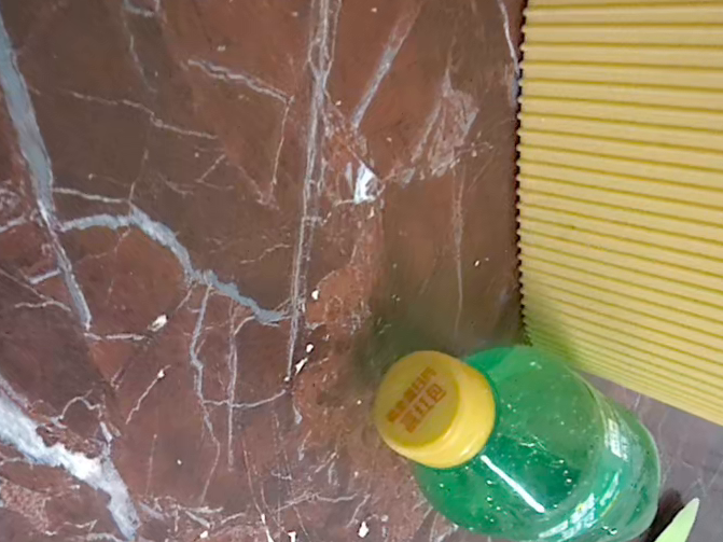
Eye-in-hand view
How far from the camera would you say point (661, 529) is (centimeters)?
approx. 60.2cm

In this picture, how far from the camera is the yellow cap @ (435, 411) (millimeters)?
approx. 216mm

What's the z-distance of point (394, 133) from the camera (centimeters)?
approx. 23.5cm

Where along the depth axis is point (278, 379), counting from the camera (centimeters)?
approx. 21.7cm

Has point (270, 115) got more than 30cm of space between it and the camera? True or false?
false

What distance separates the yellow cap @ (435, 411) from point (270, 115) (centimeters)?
approx. 8.9cm

